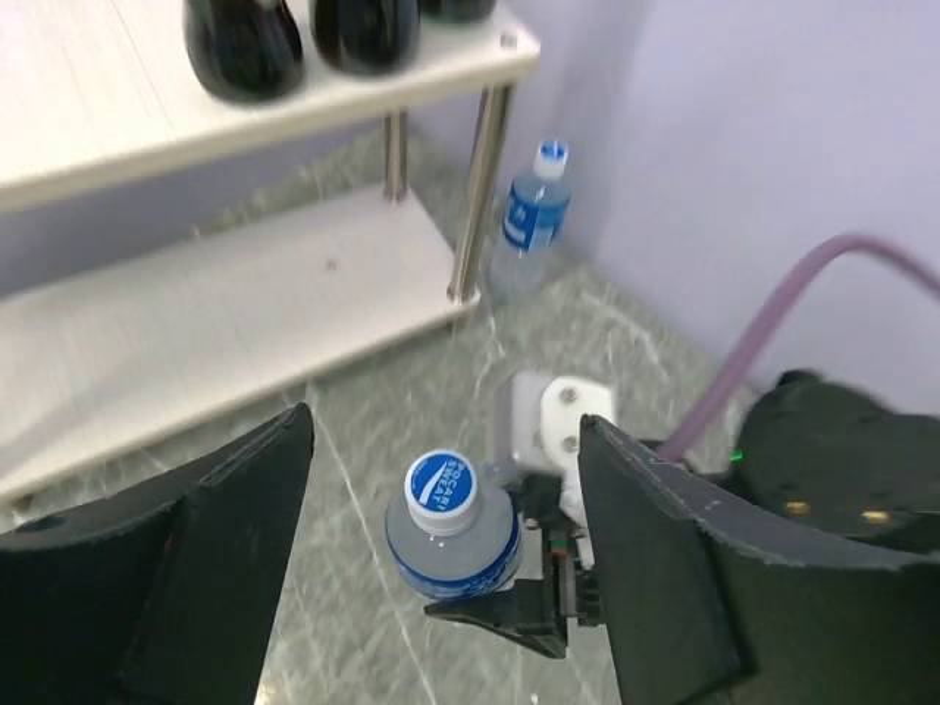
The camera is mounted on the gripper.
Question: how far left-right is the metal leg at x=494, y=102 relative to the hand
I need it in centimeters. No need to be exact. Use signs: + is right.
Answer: 2

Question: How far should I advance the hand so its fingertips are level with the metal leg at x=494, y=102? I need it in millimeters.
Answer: 319

